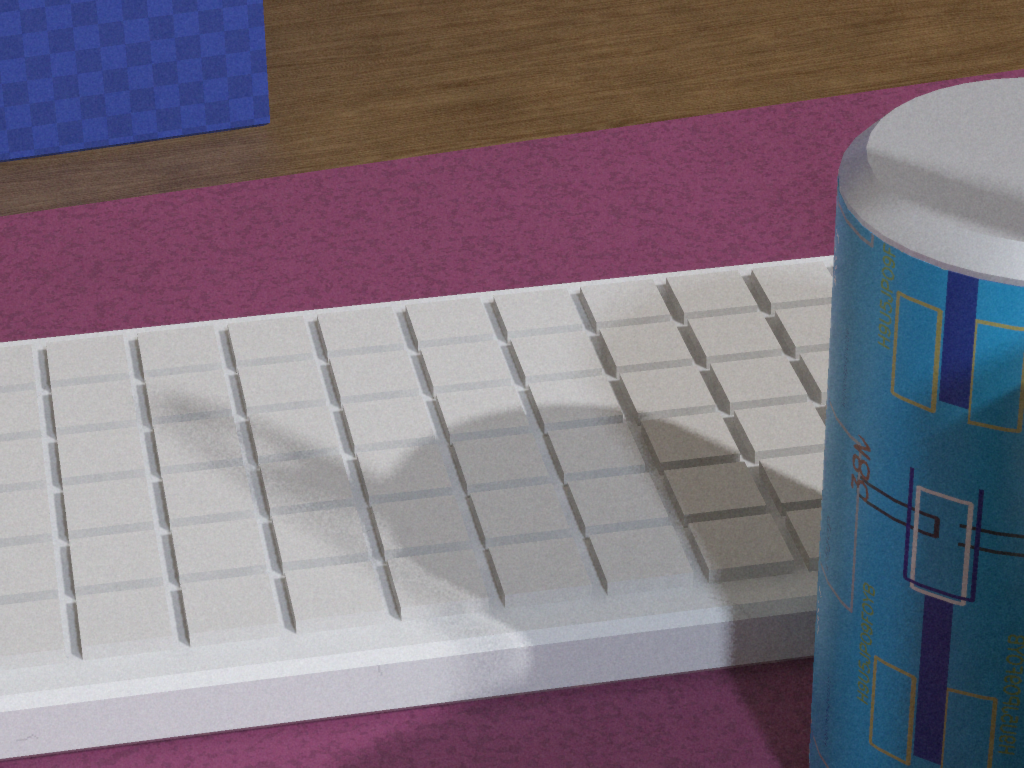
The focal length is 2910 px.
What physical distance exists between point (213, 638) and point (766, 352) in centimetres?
14.4

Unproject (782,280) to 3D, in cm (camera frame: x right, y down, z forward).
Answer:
(5.8, -2.2, 62.7)

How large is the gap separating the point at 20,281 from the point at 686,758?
229mm

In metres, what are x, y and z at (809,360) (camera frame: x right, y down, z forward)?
(0.061, -0.005, 0.597)

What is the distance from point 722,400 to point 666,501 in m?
0.040

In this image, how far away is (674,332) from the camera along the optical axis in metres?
0.608

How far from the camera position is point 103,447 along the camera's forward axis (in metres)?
0.571

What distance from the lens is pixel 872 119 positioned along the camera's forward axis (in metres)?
0.735

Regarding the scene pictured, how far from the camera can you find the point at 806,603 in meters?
0.529

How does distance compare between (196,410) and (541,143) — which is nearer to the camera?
(196,410)

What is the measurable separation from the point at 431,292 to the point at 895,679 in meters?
0.226

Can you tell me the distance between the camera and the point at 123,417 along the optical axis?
581 mm

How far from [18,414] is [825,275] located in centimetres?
17.5

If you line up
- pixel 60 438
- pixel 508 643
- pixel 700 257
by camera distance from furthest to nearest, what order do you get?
pixel 700 257 → pixel 60 438 → pixel 508 643

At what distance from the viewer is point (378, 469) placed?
56.3cm

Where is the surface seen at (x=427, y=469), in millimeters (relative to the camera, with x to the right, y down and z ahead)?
(-16, 17, 562)

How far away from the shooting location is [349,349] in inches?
23.77

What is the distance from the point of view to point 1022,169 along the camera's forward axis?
435 mm

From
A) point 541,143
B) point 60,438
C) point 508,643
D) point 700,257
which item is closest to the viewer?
point 508,643

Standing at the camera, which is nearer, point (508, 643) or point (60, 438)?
point (508, 643)

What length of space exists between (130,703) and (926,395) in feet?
0.524

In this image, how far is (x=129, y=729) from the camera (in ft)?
1.681

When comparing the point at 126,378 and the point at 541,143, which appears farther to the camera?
the point at 541,143
